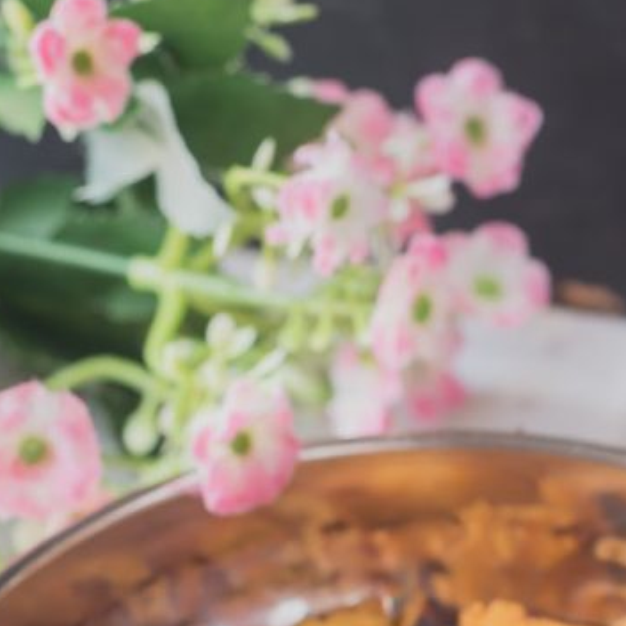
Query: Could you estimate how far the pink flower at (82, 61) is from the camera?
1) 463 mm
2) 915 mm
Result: 1) 463 mm
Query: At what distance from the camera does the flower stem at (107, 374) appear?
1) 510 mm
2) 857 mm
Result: 1) 510 mm
